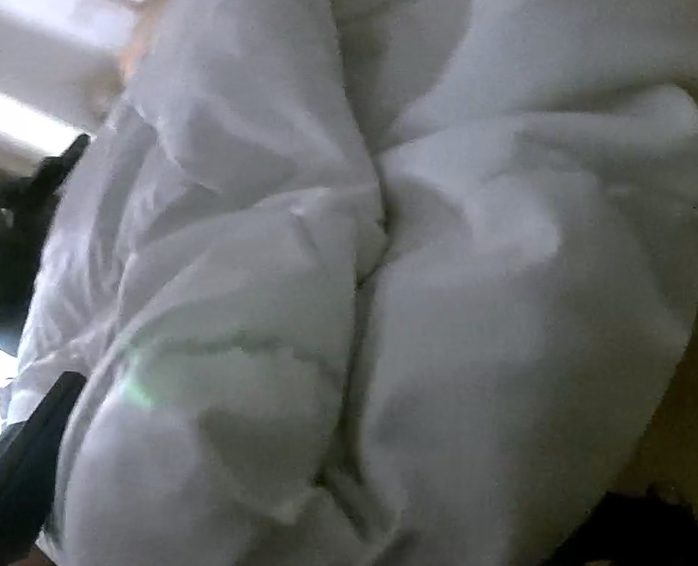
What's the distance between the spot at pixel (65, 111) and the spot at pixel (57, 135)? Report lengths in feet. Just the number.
0.4
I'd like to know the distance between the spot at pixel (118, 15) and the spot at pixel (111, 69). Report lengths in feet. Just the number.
0.8
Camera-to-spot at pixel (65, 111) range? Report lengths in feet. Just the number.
4.7
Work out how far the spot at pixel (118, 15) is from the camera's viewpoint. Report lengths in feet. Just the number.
4.3
